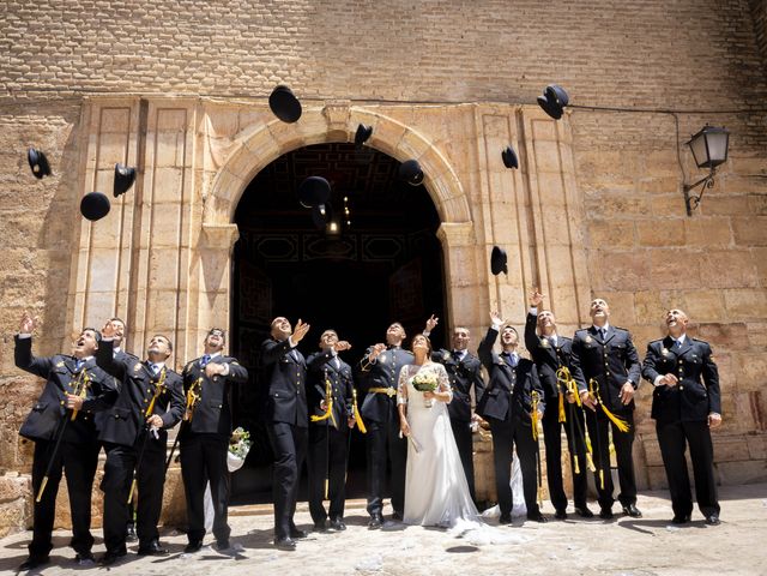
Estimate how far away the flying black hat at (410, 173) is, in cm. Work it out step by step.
Endpoints: (412, 159), (412, 186)
Actual size ≈ 31.1 cm
Size in the image = 186 - 159 = 27 px
Focal length ≈ 590 px
Distance = focal length × actual size / size in the image = 590 × 31.1 / 27 = 679.6 cm
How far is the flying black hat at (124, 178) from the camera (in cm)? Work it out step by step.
Endpoints: (118, 163), (118, 197)
Actual size ≈ 37.2 cm
Size in the image = 197 - 163 = 34 px
Distance = focal length × actual size / size in the image = 590 × 37.2 / 34 = 645.5 cm
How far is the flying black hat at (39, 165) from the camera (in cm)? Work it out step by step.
Endpoints: (31, 147), (43, 178)
Actual size ≈ 37.7 cm
Size in the image = √((43 - 31)² + (178 - 147)²) = 33 px
Distance = focal length × actual size / size in the image = 590 × 37.7 / 33 = 674.0 cm
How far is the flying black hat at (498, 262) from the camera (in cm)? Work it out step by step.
Endpoints: (496, 245), (497, 276)
Actual size ≈ 34.4 cm
Size in the image = √((497 - 496)² + (276 - 245)²) = 31 px
Distance = focal length × actual size / size in the image = 590 × 34.4 / 31 = 654.7 cm
